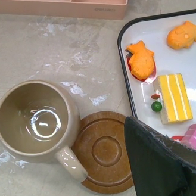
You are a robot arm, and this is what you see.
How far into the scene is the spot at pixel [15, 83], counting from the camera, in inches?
~13.7 in
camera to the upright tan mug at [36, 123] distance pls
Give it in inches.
~12.9 in
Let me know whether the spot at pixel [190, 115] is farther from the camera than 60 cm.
no
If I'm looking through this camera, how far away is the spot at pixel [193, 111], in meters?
~0.347 m
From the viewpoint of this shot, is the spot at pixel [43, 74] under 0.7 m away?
yes
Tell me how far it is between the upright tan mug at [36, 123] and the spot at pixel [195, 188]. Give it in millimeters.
~281 mm
